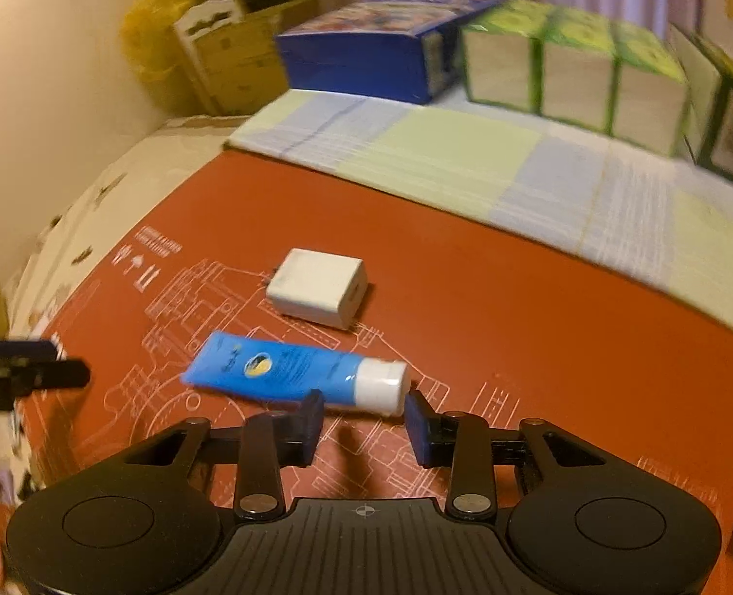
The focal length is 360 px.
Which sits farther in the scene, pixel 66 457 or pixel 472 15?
pixel 472 15

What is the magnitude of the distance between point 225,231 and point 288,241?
71mm

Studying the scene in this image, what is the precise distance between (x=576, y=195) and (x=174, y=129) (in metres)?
1.50

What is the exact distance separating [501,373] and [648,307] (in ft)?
0.39

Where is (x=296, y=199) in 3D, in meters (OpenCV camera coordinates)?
(-0.062, -0.087, 0.314)

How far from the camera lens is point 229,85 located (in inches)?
42.17

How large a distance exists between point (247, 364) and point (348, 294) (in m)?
0.07

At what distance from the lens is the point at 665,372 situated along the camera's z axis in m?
0.16

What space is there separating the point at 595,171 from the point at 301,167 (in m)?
0.28

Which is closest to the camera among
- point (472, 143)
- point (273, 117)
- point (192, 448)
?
point (192, 448)

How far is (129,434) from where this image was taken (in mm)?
201

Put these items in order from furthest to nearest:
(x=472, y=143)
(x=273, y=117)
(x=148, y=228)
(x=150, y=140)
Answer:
(x=150, y=140) → (x=273, y=117) → (x=148, y=228) → (x=472, y=143)

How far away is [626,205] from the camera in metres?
0.24

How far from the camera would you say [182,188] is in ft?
1.24

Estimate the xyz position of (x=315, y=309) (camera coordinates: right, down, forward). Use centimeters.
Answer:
(-2.9, 0.7, 21.1)

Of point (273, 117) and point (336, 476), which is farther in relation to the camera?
point (273, 117)

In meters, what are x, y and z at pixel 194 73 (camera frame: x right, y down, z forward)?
(-0.631, -0.838, 1.060)

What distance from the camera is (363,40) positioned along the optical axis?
1.124ft

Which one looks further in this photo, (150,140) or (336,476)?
(150,140)

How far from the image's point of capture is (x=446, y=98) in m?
0.38

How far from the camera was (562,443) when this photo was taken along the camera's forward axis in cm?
7.5

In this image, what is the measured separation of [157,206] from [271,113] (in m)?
0.19

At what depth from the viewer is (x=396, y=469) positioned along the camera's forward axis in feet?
0.55
